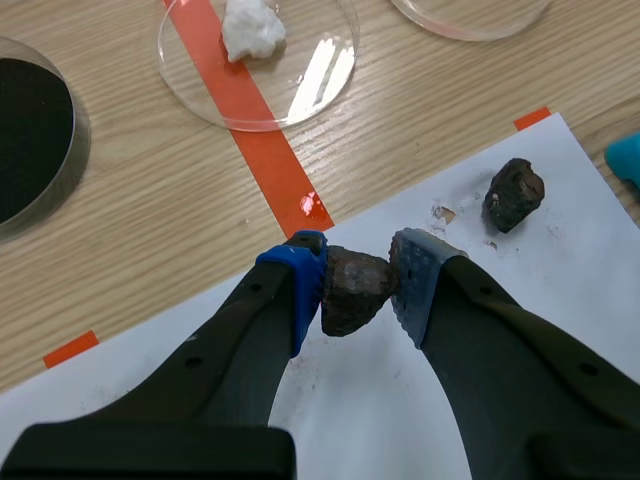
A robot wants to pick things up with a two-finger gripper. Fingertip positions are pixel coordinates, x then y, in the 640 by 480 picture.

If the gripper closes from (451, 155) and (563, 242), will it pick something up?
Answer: Yes

